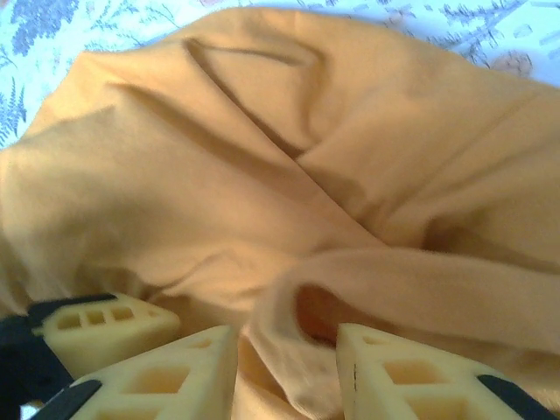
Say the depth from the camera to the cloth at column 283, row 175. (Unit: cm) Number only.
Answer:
16.9
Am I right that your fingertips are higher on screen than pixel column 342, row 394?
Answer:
yes
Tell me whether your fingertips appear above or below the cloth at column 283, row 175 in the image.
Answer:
below
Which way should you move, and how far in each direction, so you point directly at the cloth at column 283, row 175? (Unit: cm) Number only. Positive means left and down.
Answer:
[0.0, -1.6]
